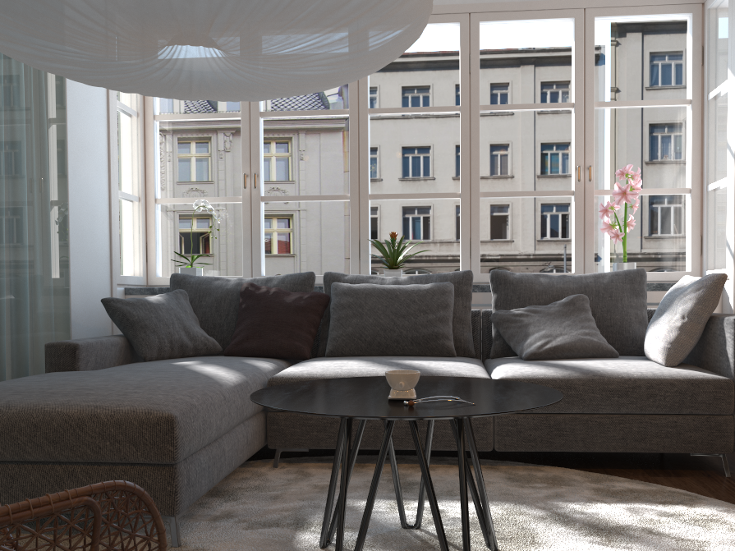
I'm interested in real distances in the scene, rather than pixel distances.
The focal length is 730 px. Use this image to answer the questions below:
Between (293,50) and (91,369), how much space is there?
71.5 inches

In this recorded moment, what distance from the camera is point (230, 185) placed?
207 feet

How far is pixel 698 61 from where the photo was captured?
438cm

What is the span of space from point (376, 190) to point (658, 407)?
2316 inches

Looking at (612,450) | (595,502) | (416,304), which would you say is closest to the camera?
(595,502)

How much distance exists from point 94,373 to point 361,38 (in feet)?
5.60

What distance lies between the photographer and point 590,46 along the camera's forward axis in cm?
445

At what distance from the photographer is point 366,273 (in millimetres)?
4555

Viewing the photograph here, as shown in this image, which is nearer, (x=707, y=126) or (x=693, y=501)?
(x=693, y=501)

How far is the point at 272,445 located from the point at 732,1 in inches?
132

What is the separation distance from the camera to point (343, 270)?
6075 centimetres

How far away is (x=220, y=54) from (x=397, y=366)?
1493 mm

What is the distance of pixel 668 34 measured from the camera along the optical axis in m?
50.7

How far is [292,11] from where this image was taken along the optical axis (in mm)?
1936

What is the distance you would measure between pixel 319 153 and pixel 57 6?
60333mm

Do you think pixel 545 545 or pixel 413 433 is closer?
pixel 413 433

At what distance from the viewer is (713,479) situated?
111 inches

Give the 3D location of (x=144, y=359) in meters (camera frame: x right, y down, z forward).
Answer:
(-1.07, 0.40, 3.47)

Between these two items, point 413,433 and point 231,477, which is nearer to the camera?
point 413,433

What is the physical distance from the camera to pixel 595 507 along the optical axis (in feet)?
7.91

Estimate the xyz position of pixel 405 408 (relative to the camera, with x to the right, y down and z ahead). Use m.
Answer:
(0.09, 0.31, 1.68)

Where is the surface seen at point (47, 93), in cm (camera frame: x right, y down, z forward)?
(-155, -88, 363)

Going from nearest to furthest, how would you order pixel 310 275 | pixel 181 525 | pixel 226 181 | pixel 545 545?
pixel 545 545, pixel 181 525, pixel 310 275, pixel 226 181
